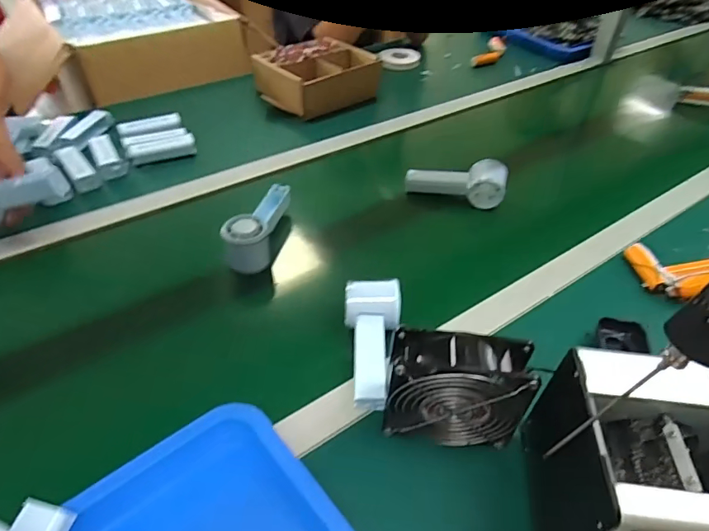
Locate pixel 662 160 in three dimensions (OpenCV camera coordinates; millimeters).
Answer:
(746, -255, 1154)

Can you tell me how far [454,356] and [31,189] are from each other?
1.795 feet

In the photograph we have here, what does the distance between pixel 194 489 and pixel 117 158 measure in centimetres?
57.1

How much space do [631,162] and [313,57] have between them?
838mm

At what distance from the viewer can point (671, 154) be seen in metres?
1.131

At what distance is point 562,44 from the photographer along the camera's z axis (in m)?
1.199

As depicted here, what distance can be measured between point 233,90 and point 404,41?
57.7cm

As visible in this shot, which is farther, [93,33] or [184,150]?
[93,33]

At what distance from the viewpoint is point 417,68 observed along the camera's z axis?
113.1 cm

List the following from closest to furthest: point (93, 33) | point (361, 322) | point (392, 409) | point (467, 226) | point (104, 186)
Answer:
point (392, 409), point (361, 322), point (104, 186), point (467, 226), point (93, 33)

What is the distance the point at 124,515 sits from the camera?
1.250ft

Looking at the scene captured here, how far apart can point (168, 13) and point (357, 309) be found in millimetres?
1083

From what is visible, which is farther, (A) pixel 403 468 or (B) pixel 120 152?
(B) pixel 120 152

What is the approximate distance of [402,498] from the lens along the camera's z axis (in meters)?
0.450

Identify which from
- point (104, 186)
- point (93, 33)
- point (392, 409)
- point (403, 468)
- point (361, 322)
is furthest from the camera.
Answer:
point (93, 33)

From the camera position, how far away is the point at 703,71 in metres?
1.618

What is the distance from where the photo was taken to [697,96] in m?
1.073

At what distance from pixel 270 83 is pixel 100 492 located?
77.6cm

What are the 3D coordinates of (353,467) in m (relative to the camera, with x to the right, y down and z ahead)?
(-0.001, 0.199, 0.465)

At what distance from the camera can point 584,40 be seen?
118.6 centimetres

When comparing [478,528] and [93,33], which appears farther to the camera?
[93,33]

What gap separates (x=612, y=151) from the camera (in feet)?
4.151

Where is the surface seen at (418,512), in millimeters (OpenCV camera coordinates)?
(60, 230, 442)
